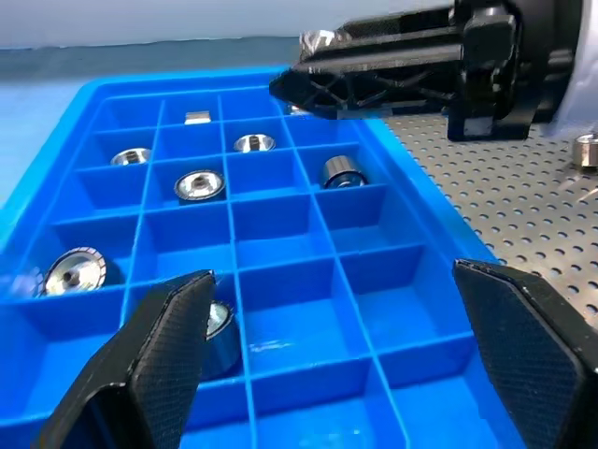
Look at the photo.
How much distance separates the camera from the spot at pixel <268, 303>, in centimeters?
Maybe 20.0 centimeters.
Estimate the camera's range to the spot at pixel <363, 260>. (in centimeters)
19.5 centimeters from the camera.
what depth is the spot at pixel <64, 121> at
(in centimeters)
Roughly 26.2 centimeters.
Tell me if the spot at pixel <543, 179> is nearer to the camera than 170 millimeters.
no
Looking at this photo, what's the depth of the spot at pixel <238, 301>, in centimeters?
The depth is 16.6 centimeters.
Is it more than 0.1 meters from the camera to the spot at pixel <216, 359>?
yes
